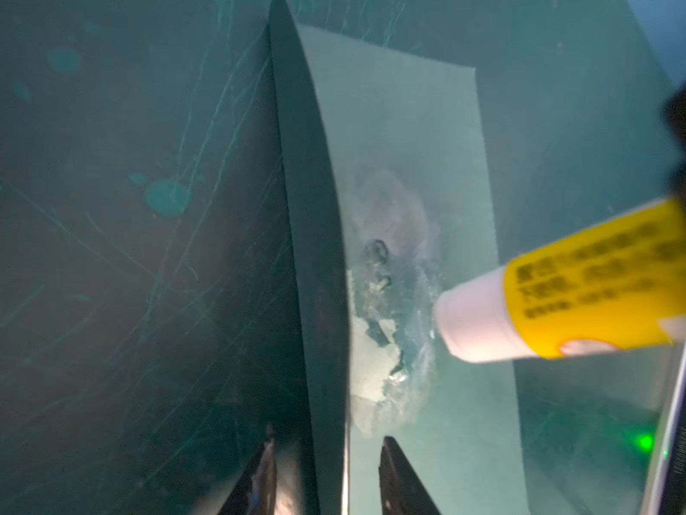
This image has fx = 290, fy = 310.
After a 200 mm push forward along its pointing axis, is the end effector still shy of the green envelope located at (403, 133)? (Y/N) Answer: N
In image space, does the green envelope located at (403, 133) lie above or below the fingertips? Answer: above
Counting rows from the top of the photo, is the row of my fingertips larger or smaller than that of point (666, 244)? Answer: larger
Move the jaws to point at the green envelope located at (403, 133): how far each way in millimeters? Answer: 33 mm to the right and 82 mm up
